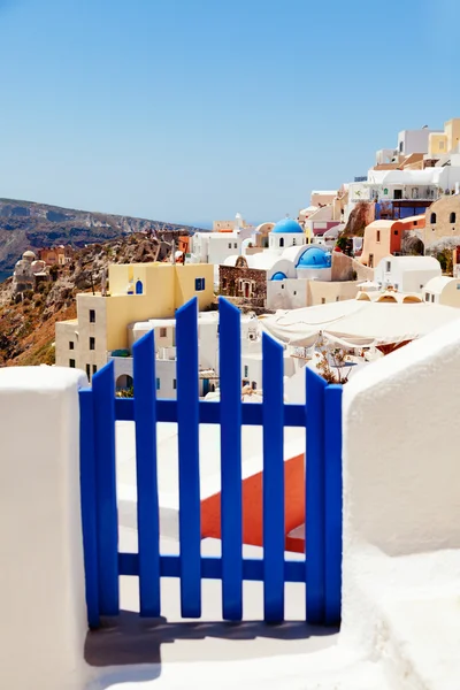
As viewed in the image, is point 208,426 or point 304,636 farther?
point 208,426

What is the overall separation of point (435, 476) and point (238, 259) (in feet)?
137

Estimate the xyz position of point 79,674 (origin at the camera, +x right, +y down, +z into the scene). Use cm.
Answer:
(-61, 134, 320)

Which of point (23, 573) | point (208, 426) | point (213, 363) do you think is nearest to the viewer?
point (23, 573)

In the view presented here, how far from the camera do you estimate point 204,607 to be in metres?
3.69

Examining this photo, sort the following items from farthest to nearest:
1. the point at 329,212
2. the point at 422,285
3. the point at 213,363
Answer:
the point at 329,212 → the point at 422,285 → the point at 213,363

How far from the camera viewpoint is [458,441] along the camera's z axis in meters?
3.19

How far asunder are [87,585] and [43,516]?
48 centimetres

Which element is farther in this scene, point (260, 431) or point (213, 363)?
point (213, 363)

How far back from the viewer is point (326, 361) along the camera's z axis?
53.0 ft

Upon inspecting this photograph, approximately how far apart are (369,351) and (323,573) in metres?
20.4

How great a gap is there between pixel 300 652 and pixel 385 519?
2.17 feet

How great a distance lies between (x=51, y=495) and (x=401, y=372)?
149 centimetres

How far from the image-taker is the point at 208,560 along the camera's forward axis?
11.3 feet

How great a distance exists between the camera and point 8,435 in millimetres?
3139

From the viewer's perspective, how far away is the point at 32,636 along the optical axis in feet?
10.4

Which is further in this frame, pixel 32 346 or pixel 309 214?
pixel 309 214

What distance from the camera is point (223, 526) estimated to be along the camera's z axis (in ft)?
11.2

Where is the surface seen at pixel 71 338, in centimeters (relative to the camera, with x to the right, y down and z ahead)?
(-714, -29, 3559)

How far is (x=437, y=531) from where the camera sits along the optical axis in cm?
322

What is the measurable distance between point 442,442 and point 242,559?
39.0 inches

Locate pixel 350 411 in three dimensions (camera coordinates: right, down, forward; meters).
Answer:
(0.48, 0.27, 3.18)

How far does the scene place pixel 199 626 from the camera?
11.4ft
